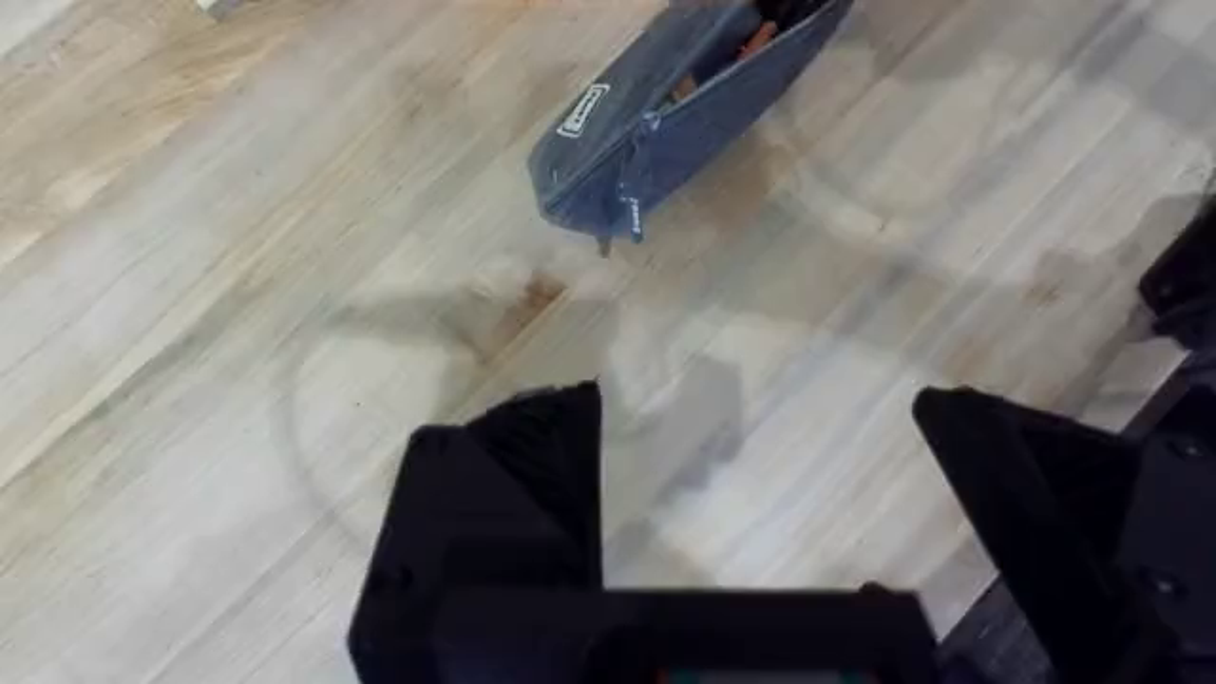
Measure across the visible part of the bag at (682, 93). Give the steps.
Real span ~ 8.3 cm
Edge pixels: (631, 44), (731, 141)
Span in the image = sqrt((731 - 631)**2 + (141 - 44)**2) = 139 px
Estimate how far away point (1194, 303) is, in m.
0.501
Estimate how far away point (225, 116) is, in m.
0.417
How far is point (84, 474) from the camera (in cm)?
40.0
